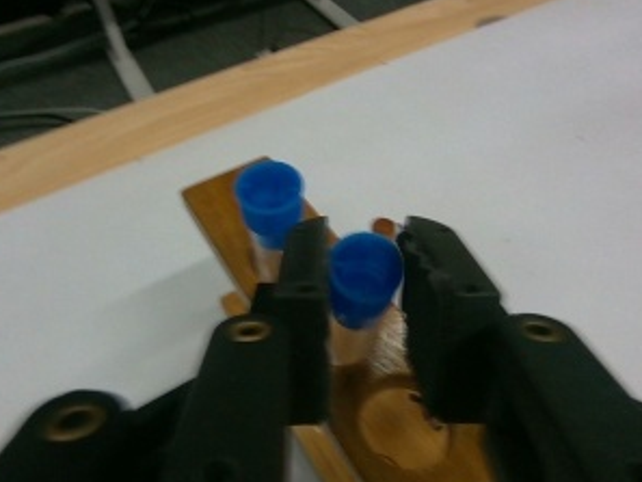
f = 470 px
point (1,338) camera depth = 22.8 cm
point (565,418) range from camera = 5.3 cm
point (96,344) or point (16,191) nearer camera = point (96,344)
